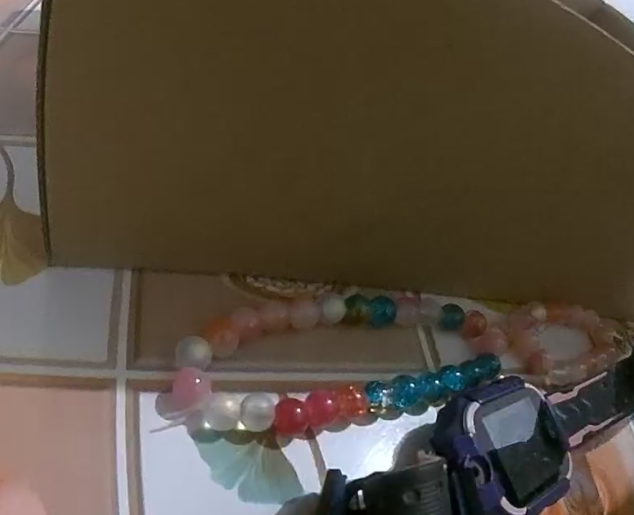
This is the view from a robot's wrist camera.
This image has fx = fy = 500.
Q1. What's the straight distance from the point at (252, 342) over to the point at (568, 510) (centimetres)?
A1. Approximately 11.8 centimetres.

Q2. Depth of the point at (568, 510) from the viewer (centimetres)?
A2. Approximately 13.7 centimetres.

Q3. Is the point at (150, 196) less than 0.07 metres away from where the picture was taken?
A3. No.

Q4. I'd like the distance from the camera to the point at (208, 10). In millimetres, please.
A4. Approximately 91 millimetres.

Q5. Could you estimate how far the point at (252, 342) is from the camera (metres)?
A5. Approximately 0.142 metres.

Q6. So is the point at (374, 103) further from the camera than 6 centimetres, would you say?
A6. Yes.

